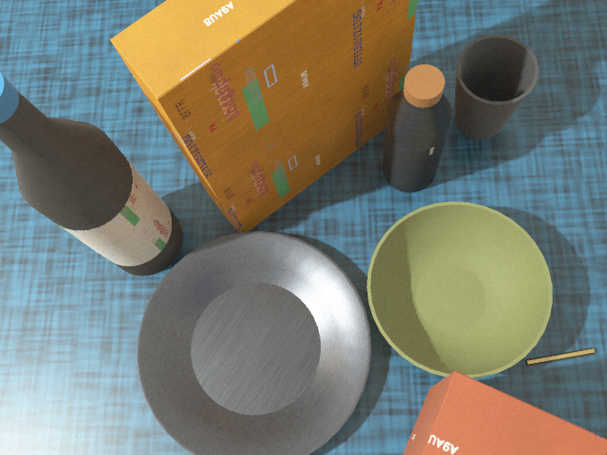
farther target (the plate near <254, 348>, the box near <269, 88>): the plate
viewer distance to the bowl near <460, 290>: 60.2 centimeters
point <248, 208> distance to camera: 59.4 centimeters
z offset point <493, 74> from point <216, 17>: 23.5 centimeters
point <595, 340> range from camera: 58.2 centimeters
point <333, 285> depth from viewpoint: 60.0 centimeters
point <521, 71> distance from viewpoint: 59.4 centimeters
